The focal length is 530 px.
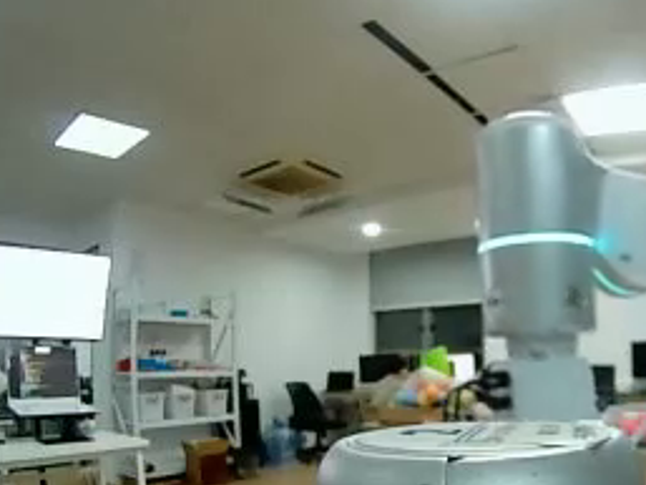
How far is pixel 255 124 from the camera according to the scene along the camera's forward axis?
3.608m

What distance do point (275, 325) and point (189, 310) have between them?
1027mm

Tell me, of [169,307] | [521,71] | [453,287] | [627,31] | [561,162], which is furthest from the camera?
[453,287]

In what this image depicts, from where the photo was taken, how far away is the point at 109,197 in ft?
15.739

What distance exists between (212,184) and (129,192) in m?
0.837

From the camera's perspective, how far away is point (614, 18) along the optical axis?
2.174 meters

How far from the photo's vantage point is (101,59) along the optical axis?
8.940 ft

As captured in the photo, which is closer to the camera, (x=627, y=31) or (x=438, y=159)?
(x=627, y=31)

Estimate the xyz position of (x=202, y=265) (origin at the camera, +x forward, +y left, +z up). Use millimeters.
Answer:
(5287, 1222, -181)

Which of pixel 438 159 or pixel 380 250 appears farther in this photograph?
pixel 380 250

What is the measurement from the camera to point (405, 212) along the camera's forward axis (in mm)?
5116

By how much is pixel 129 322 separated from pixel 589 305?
477.1 cm

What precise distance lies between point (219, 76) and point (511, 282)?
292.1cm

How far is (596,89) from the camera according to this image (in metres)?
2.806

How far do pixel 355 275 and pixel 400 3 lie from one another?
14.292 feet

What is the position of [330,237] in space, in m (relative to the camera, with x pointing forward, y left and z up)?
(5.836, -0.080, 0.054)

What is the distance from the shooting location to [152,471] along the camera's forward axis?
4207 mm

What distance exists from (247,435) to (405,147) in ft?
10.261

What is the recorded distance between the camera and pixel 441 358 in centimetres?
240.1

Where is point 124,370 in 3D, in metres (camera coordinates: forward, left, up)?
(4.334, 1.777, -0.981)

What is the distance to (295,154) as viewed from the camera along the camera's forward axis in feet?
13.391

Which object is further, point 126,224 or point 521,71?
point 126,224

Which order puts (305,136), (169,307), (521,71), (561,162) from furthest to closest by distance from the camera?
(169,307) → (305,136) → (521,71) → (561,162)
